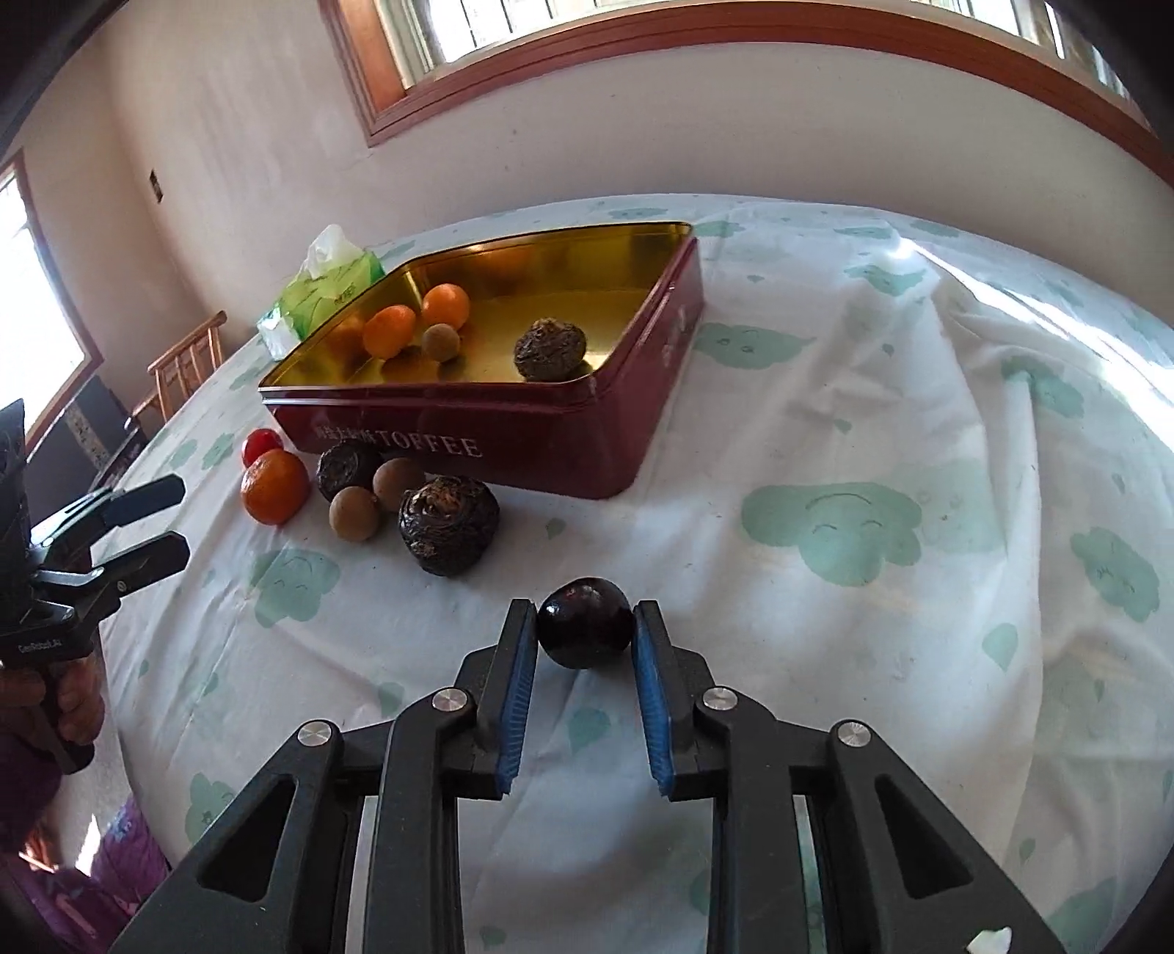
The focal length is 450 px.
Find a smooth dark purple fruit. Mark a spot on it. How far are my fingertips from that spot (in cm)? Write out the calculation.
Where the fingertips would meet: pixel (588, 623), depth ≈ 12.9 cm
Smooth dark purple fruit: pixel (585, 621), depth ≈ 11.1 cm
Forward = object depth - fingertip depth = 11.1 - 12.9 = -1.8 cm
Right of the fingertips ≈ -0.1 cm
Down from the fingertips ≈ -0.5 cm
Straight-line distance = sqrt(forward^2 + right^2 + down^2) = sqrt((-1.8)^2 + (-0.1)^2 + (-0.5)^2) = 1.9 cm
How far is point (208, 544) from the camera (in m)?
0.213
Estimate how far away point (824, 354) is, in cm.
19.0
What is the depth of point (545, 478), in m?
0.168
